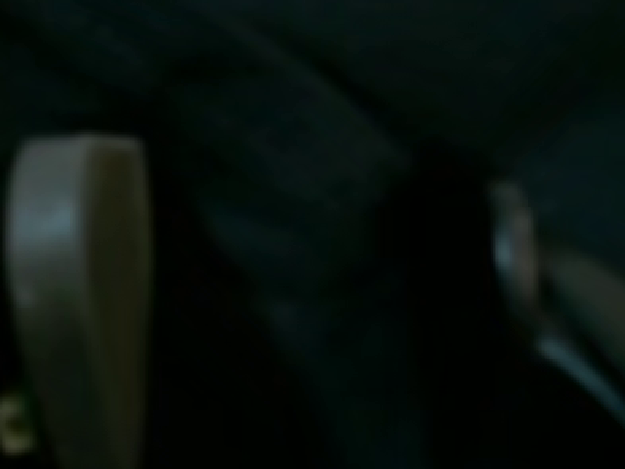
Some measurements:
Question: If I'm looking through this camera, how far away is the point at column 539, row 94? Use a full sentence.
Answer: Along the camera's viewing axis, the point at column 539, row 94 is 11.7 centimeters out.

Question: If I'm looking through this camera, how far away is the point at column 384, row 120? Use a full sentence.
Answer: Along the camera's viewing axis, the point at column 384, row 120 is 11.4 centimeters out.

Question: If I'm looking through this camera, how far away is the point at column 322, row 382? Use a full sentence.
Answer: Along the camera's viewing axis, the point at column 322, row 382 is 10.8 centimeters out.

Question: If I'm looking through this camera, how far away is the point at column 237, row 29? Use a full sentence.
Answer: Along the camera's viewing axis, the point at column 237, row 29 is 11.3 centimeters out.

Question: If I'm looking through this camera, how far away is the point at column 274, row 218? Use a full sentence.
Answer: Along the camera's viewing axis, the point at column 274, row 218 is 11.0 centimeters out.

